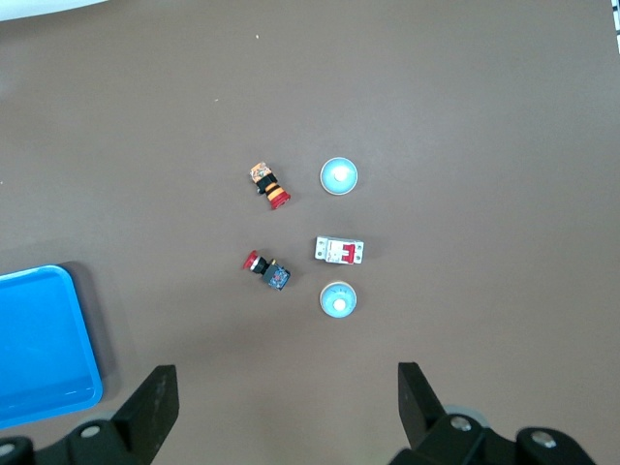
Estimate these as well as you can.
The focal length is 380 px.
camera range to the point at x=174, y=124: 65 centimeters
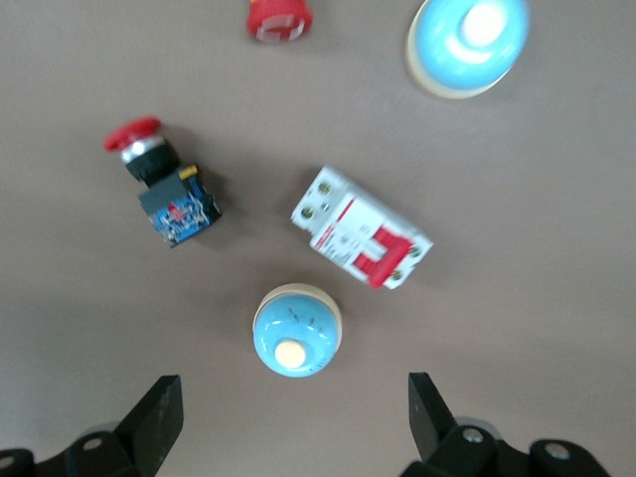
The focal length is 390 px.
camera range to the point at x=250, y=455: 32 centimeters
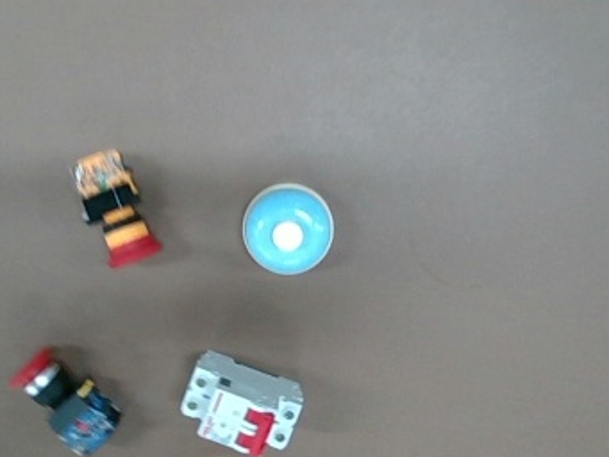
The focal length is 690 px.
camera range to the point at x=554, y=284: 50 centimeters
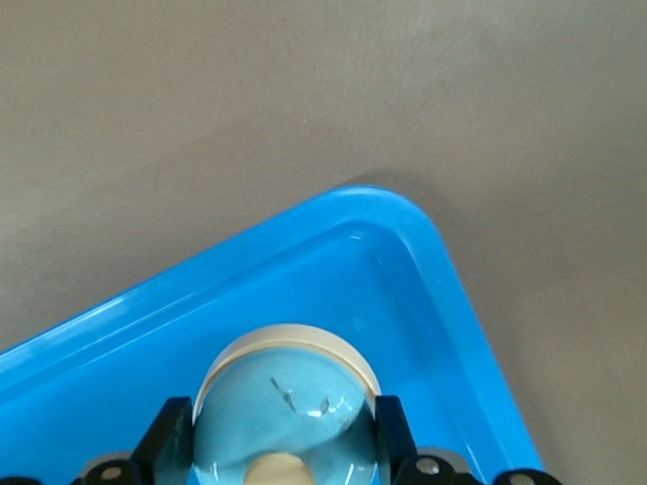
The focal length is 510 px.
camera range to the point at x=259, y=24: 22 centimeters
